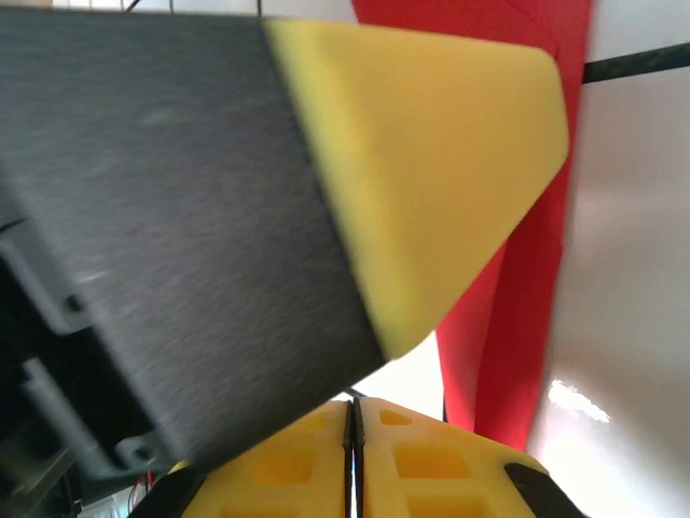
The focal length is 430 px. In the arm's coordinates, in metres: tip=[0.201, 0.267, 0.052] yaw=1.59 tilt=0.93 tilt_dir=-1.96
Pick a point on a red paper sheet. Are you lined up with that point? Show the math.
Red paper sheet: at (494, 334)
Spot straight below the gripper: (471, 370)
Gap right in the image ≈ 0.007 m
Gap up in the image ≈ 0.013 m
Image right, in the arm's axes = (cos(yaw), sin(yaw)) = (cos(1.59), sin(1.59)) = (-0.019, 1.000)
Image up, in the arm's axes = (-sin(yaw), cos(yaw)) = (-1.000, -0.019)
Move = gap right × image right + gap up × image up = 0.007 × (-0.019, 1.000) + 0.013 × (-1.000, -0.019) = (-0.013, 0.007) m
Goal = tip + move = (0.201, 0.267) + (-0.013, 0.007) = (0.188, 0.274) m
Distance to move = √((-0.013)² + 0.007²) = 0.015 m
Lined up (within 0.02 m)? 0.015 < 0.02, so yes
